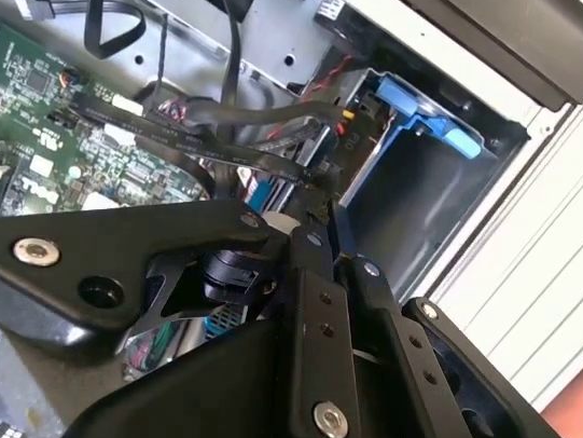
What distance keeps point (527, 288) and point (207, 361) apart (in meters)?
0.385

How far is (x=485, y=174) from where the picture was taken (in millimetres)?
185

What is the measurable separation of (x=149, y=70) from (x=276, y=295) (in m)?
0.256

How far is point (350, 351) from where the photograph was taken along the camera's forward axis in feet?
0.263

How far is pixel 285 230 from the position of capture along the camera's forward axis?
123 millimetres

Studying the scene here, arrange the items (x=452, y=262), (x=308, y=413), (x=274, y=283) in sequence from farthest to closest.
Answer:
(x=452, y=262)
(x=274, y=283)
(x=308, y=413)

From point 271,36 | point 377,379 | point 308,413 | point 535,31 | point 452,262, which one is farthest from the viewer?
point 271,36

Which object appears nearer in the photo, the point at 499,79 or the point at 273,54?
the point at 499,79

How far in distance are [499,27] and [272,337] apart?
0.445 ft

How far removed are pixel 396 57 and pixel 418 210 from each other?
8.7 cm

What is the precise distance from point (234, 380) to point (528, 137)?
0.493ft

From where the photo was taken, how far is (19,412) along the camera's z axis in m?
0.063

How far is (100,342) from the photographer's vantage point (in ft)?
0.213

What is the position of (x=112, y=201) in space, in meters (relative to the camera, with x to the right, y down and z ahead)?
(-0.130, -0.013, 0.313)

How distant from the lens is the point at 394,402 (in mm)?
79

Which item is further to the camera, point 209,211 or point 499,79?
point 499,79

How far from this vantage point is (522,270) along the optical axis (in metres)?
0.373

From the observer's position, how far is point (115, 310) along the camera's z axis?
0.067 meters

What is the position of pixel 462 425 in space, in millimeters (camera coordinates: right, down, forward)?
(30, 36, 72)

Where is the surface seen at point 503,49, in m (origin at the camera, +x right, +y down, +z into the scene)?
(0.077, -0.061, 0.153)

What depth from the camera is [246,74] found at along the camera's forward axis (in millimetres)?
304

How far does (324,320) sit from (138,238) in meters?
0.040

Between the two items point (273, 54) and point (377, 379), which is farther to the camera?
point (273, 54)
